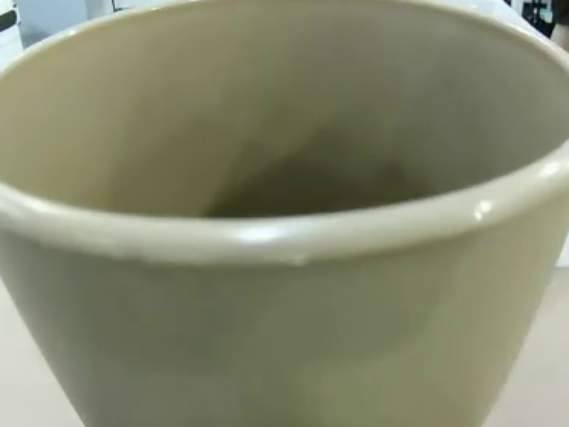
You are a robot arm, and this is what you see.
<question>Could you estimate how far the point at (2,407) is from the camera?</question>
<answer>The point at (2,407) has a depth from the camera of 213 mm.</answer>
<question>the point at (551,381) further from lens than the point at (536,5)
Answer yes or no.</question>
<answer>no</answer>
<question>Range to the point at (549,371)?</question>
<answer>In camera coordinates, the point at (549,371) has a depth of 216 mm.</answer>
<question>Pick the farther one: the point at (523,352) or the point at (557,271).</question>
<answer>Of the point at (523,352) and the point at (557,271), the one sitting further away is the point at (557,271).</answer>
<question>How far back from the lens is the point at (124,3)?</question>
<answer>From the viewpoint of this photo, the point at (124,3) is 3790 mm away.</answer>
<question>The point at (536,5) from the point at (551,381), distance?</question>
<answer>A straight line from the point at (536,5) to the point at (551,381) would be 2751 mm long.</answer>
